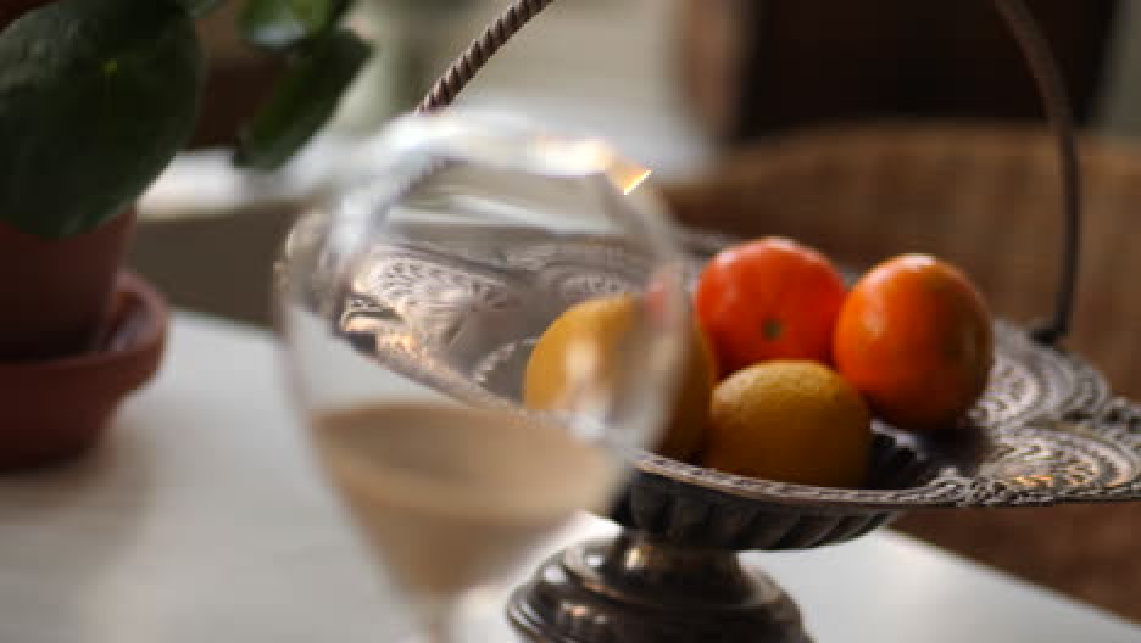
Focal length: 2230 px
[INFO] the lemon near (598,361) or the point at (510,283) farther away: point at (510,283)
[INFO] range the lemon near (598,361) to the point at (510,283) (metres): 0.15
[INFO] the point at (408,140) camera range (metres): 0.82
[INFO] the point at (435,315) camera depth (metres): 0.92
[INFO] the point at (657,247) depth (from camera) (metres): 0.82
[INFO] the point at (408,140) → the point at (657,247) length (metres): 0.10
